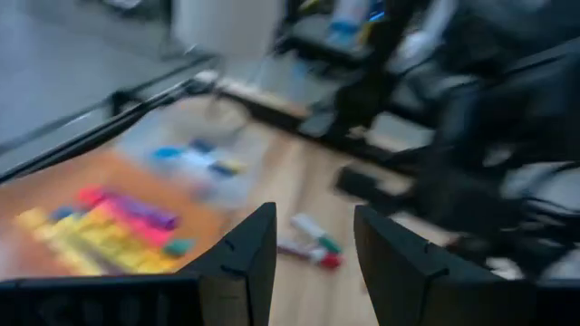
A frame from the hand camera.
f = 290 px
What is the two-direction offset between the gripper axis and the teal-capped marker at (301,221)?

0.002 m to the right and 0.179 m down

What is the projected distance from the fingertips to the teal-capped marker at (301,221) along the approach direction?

0.298 m

